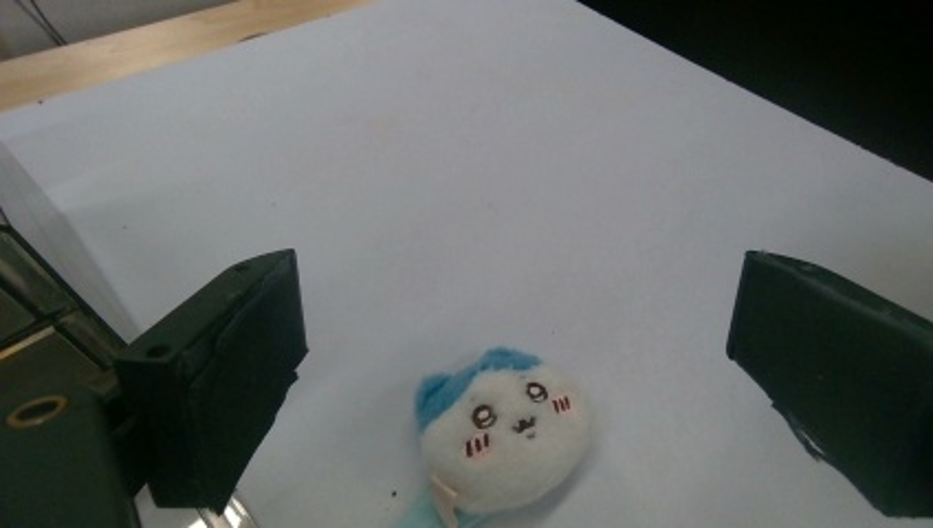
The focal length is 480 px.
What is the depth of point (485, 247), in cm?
24.4
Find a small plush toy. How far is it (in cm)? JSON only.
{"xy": [502, 412], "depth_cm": 15.8}
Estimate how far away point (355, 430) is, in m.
0.183
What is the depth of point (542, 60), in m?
0.365
